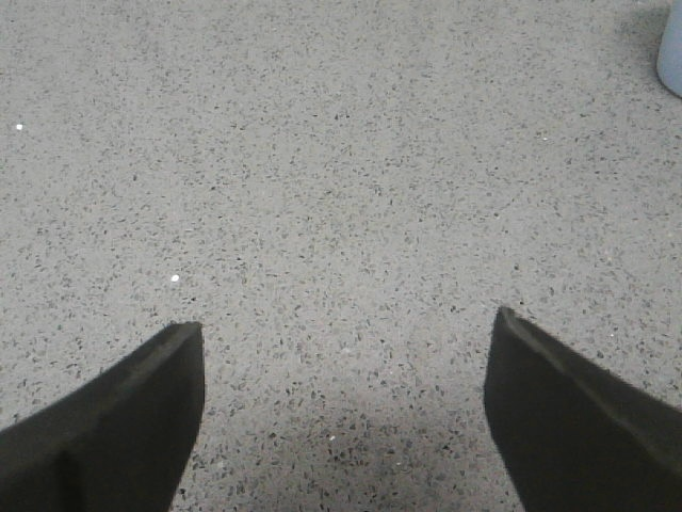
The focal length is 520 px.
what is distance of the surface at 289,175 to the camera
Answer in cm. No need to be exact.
roughly 31 cm

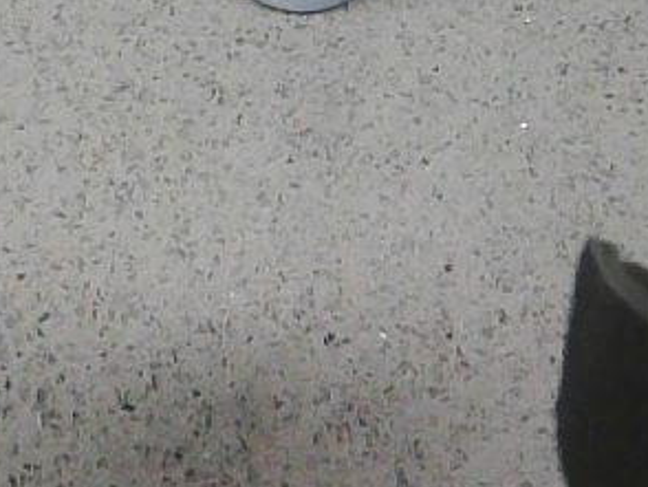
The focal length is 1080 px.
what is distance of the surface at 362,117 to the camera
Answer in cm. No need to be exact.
roughly 33 cm

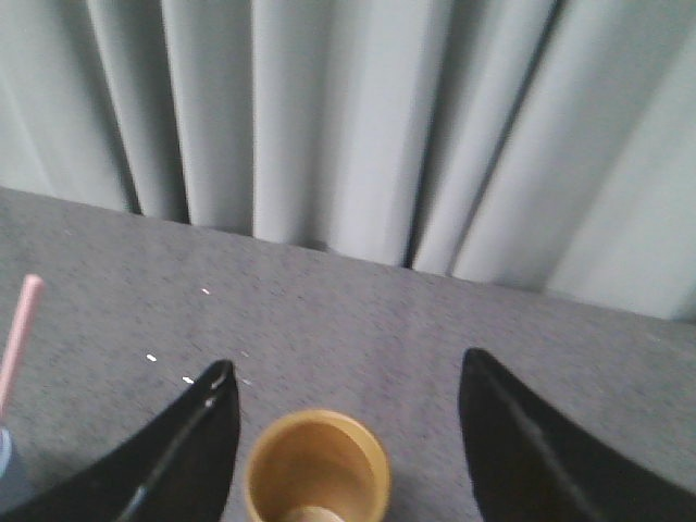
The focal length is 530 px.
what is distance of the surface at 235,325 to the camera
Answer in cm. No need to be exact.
roughly 54 cm

